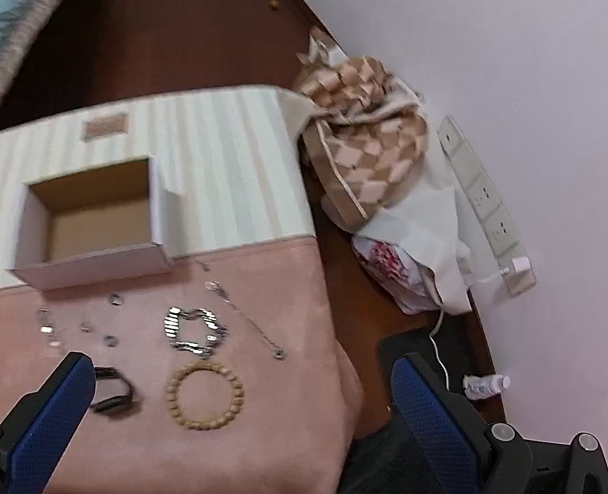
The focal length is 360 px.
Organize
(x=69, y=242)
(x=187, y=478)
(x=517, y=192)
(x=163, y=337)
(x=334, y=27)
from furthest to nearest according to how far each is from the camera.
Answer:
1. (x=334, y=27)
2. (x=517, y=192)
3. (x=69, y=242)
4. (x=163, y=337)
5. (x=187, y=478)

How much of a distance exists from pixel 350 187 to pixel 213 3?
1.46 m

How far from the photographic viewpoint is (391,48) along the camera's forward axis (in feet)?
3.04

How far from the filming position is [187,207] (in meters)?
0.42

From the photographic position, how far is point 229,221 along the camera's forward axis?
42.3 cm

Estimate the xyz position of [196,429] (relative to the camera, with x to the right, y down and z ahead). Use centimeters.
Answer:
(-10.2, 18.3, 31.1)

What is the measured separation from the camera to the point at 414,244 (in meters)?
0.72

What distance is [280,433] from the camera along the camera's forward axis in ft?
1.06

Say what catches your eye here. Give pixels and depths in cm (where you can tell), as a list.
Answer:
- wooden bead bracelet (206, 396)
- open empty cardboard box (97, 223): 39.4 cm
- wall sockets (485, 202): 73.1 cm
- thin necklace (246, 318)
- silver chain bracelet (196, 323)
- black band (114, 402)

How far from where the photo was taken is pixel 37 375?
29.9 cm

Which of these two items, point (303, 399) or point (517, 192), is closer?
point (303, 399)

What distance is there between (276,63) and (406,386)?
1431 millimetres

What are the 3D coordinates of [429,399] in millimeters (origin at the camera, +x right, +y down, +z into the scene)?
(36, 41, 88)

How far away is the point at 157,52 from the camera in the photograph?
1.27 metres

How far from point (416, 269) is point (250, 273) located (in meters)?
0.44

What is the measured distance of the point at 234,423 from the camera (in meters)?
0.32

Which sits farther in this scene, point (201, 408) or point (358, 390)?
point (358, 390)

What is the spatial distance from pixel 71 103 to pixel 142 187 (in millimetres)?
1081
